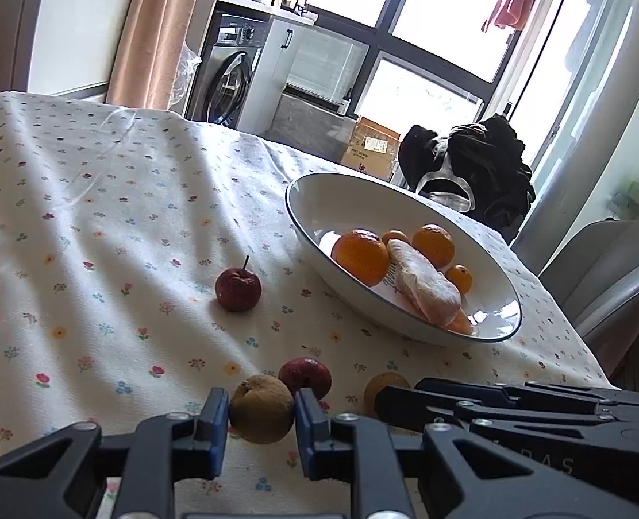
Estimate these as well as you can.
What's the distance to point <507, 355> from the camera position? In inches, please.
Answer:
12.6
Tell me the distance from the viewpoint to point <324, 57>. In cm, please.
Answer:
266.8
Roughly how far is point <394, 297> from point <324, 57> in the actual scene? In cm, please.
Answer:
274.0
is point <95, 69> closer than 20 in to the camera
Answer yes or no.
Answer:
No
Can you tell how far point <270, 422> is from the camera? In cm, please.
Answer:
13.0
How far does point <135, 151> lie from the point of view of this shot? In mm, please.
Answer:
363
